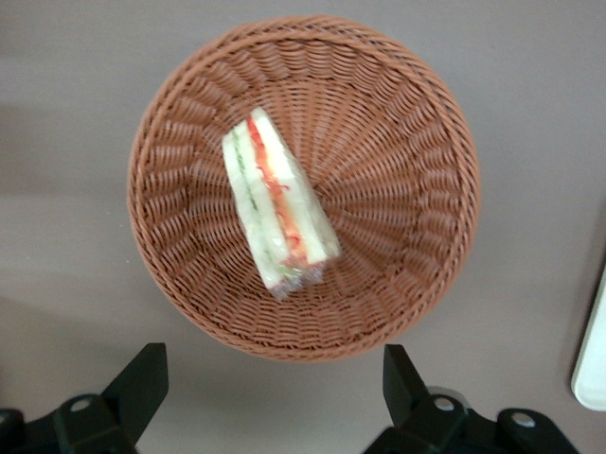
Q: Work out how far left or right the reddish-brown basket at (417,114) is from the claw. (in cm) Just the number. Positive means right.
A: +10.4
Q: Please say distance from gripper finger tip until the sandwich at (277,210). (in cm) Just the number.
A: 11.6
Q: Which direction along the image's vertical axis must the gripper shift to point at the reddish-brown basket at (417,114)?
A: up
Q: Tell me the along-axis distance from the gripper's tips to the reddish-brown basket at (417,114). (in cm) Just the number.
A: 15.9
